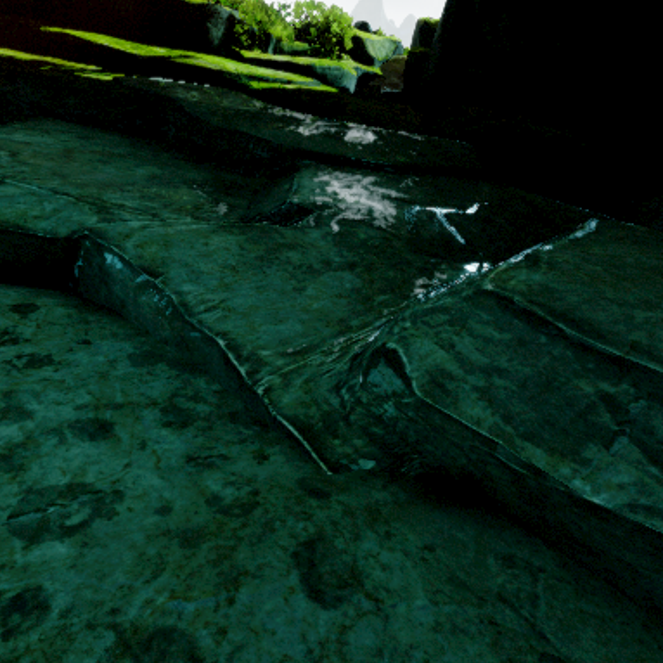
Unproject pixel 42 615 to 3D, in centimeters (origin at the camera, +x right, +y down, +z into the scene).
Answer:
(-64, 64, 130)

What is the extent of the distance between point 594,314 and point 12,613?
2.07 m

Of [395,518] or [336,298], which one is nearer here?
[395,518]

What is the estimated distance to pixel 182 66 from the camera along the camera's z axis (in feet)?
29.7

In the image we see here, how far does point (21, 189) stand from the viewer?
3.66 meters

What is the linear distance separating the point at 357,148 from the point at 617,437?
471 cm

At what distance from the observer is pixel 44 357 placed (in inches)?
93.9

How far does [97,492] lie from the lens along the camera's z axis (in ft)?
5.43

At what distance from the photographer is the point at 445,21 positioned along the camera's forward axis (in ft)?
37.6

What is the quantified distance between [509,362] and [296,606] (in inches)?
42.4

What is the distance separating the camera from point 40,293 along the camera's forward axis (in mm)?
3100

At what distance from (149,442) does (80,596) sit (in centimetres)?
60

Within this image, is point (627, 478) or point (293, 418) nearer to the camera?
point (627, 478)

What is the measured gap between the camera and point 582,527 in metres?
1.49

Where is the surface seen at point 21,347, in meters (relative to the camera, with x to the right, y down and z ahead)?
(-1.28, 0.07, 2.46)

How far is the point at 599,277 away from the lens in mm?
2521

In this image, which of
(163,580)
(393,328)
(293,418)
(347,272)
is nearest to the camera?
(163,580)

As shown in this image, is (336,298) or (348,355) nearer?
(348,355)

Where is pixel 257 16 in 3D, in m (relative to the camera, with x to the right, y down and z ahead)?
(-1.39, -6.18, 11.31)

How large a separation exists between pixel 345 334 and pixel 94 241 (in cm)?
156

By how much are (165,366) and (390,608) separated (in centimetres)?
143

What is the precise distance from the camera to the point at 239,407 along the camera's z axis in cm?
211

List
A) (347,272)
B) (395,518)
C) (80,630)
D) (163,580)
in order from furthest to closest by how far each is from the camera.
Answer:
(347,272)
(395,518)
(163,580)
(80,630)
